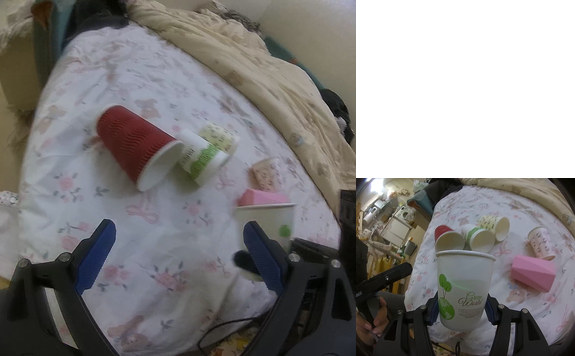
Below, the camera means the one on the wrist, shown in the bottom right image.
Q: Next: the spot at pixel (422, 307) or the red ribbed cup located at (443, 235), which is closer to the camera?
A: spot at pixel (422, 307)
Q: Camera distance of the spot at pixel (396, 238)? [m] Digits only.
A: 1.738
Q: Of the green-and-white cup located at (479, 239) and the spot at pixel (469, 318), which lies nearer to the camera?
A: spot at pixel (469, 318)
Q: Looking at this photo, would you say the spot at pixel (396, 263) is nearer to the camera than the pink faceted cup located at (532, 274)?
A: No
